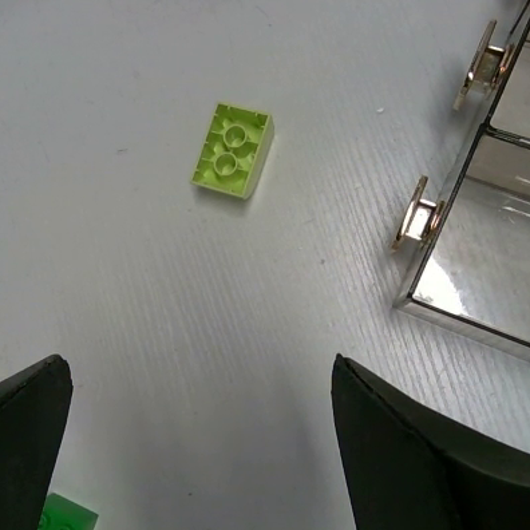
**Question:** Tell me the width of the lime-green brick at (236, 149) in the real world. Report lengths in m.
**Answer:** 0.035 meters.

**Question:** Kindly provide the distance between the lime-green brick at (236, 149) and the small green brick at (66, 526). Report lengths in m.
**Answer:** 0.230 meters.

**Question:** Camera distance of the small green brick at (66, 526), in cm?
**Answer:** 29.3 centimeters.

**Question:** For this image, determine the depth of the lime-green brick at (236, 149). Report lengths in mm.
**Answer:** 284 millimeters.

